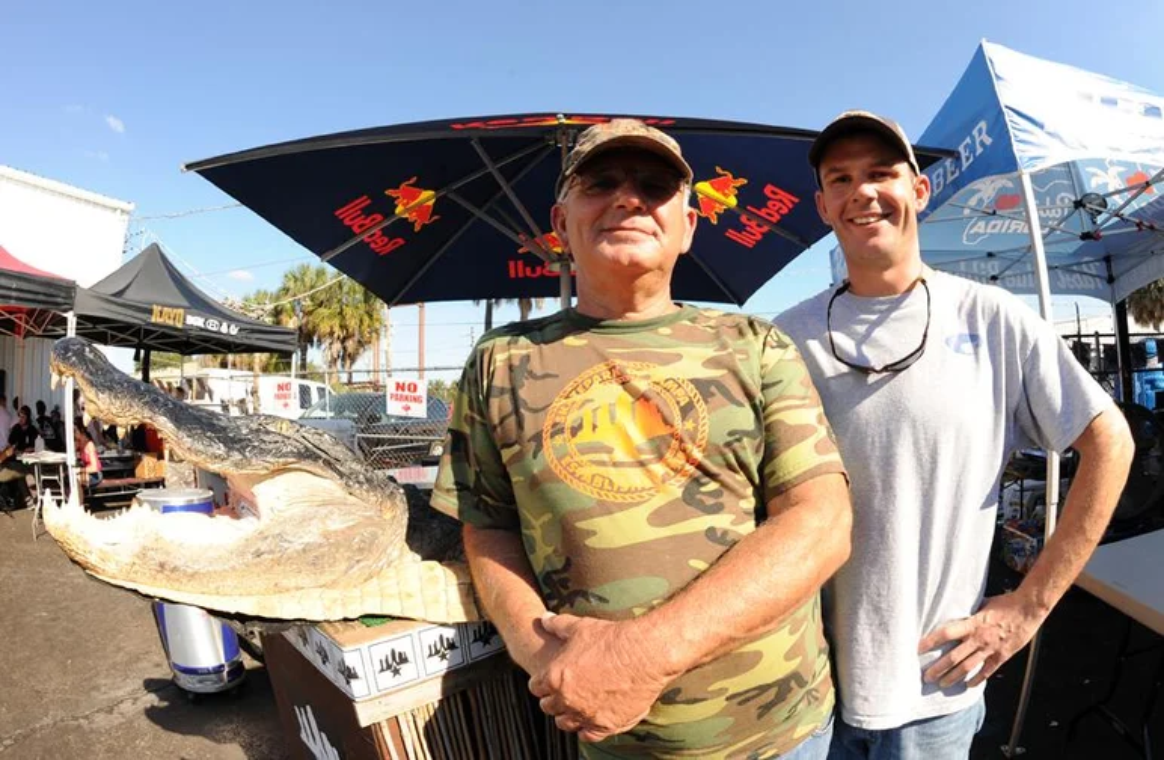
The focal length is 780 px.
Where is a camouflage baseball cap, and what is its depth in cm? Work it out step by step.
Position in the image: (620, 139)
Edges: (567, 154), (676, 142)
Span in the image = √((676 - 567)² + (154 - 142)²) = 110 px
Actual span ≈ 16.7 cm
Depth = focal length · actual span / span in the image = 780 · 16.7 / 110 = 118.4 cm
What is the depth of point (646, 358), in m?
1.16
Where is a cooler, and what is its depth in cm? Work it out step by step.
Position in the image: (192, 625)
Edges: (171, 489), (208, 692)
Span in the image = √((208 - 171)² + (692 - 489)²) = 206 px
Actual span ≈ 66.3 cm
Depth = focal length · actual span / span in the image = 780 · 66.3 / 206 = 251.0 cm
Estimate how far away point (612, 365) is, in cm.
115.7
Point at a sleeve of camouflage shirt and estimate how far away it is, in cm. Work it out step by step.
Position in the image: (474, 456)
Edges: (474, 350), (477, 527)
Span in the image = √((477 - 474)² + (527 - 350)²) = 177 px
Actual span ≈ 27.2 cm
Depth = focal length · actual span / span in the image = 780 · 27.2 / 177 = 119.9 cm
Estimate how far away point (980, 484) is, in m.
1.22
